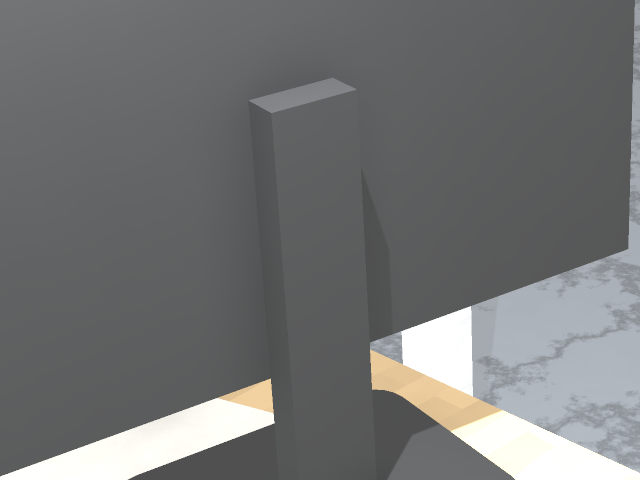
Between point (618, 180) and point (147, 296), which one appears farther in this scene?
point (618, 180)

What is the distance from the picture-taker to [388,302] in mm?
1012

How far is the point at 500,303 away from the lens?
10.123 ft

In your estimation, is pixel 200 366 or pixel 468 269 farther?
pixel 468 269

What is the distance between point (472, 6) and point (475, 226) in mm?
143

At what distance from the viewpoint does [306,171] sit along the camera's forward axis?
911mm

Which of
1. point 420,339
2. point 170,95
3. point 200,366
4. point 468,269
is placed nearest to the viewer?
point 170,95

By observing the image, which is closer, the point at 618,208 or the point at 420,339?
the point at 618,208

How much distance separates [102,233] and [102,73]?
89 mm

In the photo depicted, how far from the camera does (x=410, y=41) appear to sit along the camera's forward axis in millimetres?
952

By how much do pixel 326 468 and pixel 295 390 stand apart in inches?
2.50

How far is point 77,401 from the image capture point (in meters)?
0.914

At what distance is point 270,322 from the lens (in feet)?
3.146

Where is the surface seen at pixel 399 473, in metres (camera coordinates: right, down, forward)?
(0.051, 0.149, 1.048)

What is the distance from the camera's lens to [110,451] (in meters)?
1.109

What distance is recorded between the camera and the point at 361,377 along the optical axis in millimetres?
985

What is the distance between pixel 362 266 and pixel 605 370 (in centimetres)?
195.6

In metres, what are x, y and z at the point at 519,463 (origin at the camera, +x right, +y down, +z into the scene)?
(0.130, 0.145, 1.070)

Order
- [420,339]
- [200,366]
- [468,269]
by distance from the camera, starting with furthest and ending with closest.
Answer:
[420,339] → [468,269] → [200,366]

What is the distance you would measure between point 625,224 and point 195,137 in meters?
0.344

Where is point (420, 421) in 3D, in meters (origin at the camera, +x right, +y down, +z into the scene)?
(0.067, 0.122, 1.103)

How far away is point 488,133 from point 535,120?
37 millimetres

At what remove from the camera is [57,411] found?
0.909 m
